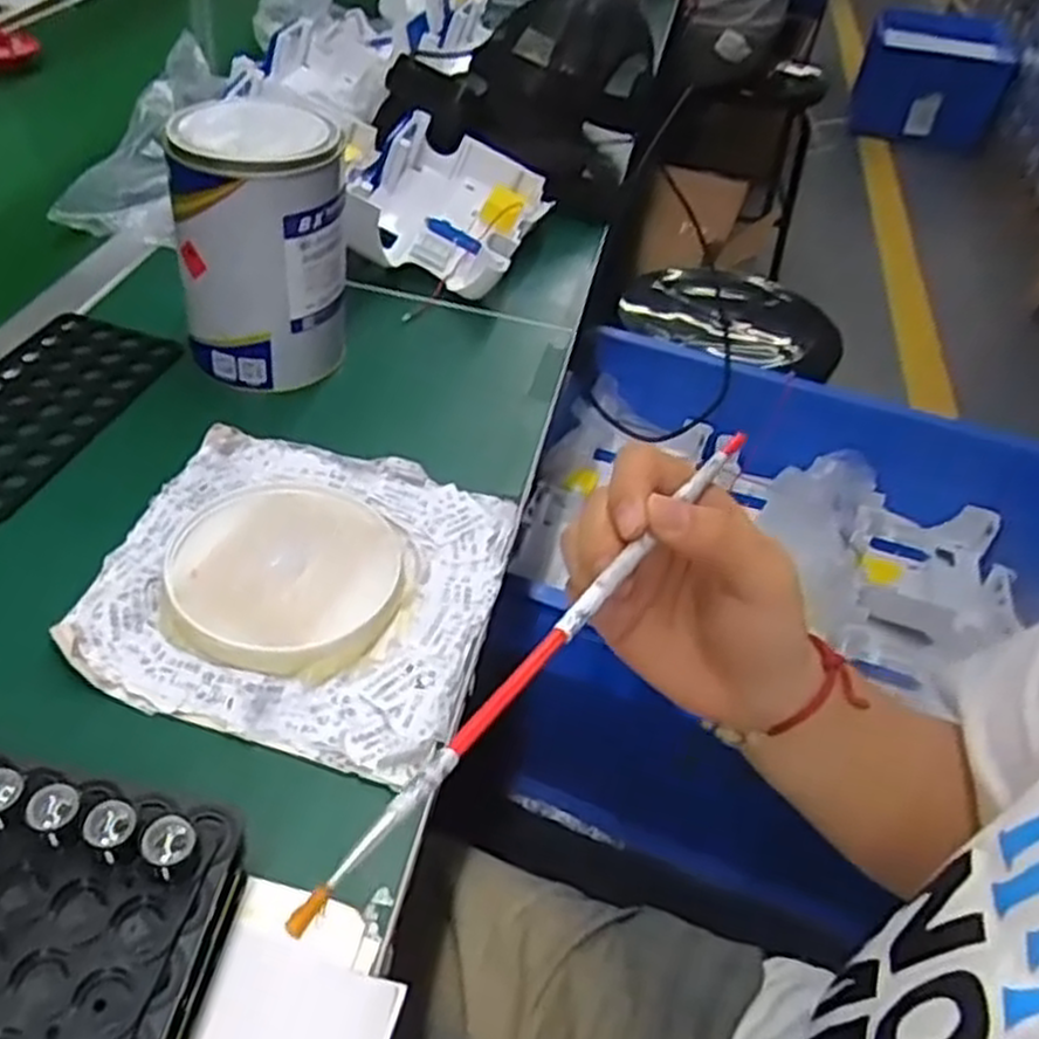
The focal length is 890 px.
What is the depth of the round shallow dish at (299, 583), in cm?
46.3
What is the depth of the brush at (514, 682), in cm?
28.5
